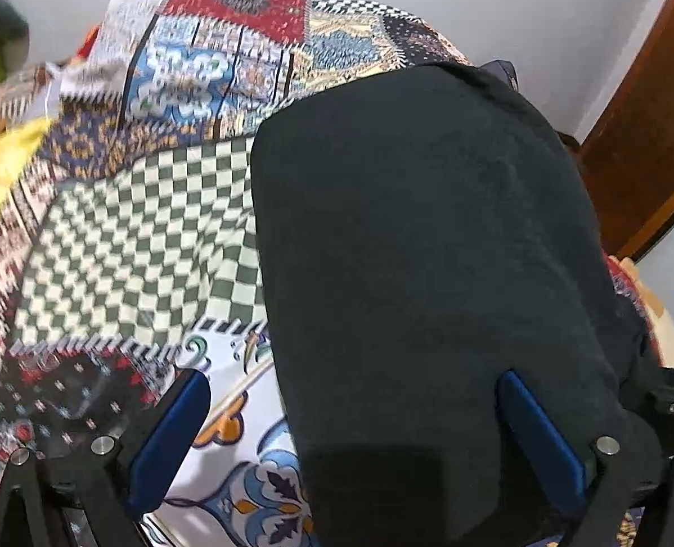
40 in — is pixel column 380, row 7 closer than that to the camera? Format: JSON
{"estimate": true}
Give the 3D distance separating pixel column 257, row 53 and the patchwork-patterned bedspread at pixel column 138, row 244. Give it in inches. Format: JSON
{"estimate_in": 12.8}
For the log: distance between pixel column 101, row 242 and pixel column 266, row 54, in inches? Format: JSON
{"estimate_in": 13.6}
